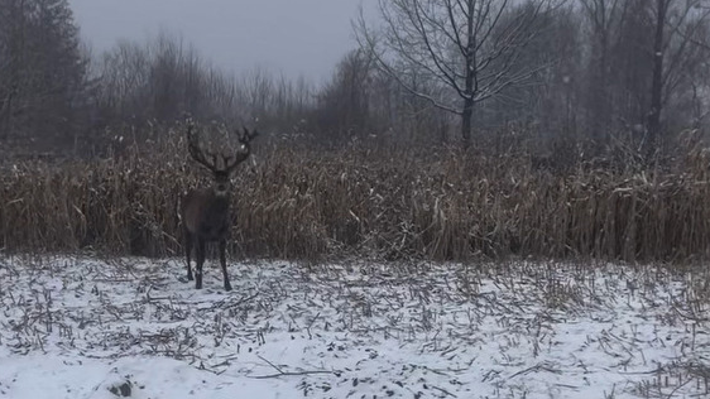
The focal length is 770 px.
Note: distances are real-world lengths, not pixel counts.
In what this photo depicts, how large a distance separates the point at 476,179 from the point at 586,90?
28.6 m

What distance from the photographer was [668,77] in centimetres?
3438

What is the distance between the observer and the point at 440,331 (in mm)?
6191

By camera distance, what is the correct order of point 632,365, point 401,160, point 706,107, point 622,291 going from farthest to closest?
point 706,107, point 401,160, point 622,291, point 632,365

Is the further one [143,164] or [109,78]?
[109,78]

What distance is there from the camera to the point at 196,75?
3784cm

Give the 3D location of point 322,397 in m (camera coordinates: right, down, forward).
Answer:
(-0.21, 1.31, 5.07)

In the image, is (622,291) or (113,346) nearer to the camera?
(113,346)

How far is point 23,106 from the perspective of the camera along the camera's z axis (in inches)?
1202

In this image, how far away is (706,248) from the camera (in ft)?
31.7

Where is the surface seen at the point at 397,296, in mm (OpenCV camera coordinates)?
(404, 924, 7340)

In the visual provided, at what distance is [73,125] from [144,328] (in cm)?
2585

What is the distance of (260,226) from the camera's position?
32.6 ft

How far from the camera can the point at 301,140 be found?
13.0 m

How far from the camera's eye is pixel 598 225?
32.3ft

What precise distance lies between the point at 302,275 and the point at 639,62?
29806 mm

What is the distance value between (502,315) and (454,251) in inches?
120

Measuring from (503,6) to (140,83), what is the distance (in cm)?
2475

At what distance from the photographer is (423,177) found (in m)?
10.9

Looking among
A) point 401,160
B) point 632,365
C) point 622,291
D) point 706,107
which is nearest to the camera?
point 632,365

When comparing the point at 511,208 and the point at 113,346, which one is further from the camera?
the point at 511,208

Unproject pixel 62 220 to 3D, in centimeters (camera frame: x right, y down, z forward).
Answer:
(-390, 28, 1013)

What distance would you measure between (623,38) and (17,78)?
2683cm
